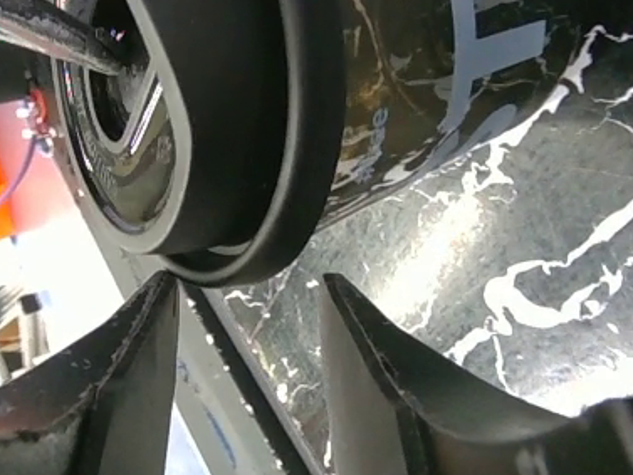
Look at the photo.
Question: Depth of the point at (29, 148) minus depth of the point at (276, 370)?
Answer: about 28.5 cm

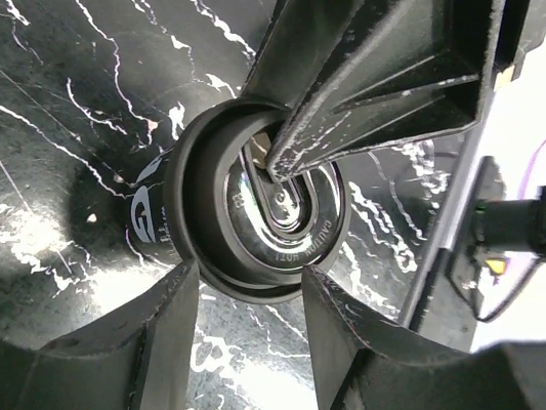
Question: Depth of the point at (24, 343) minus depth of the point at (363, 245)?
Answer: about -18.1 cm

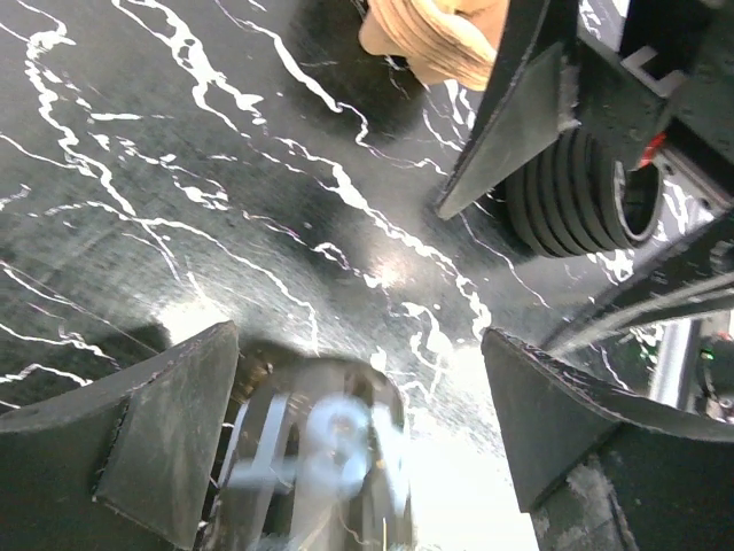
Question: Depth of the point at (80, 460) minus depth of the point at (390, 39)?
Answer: about -18.4 cm

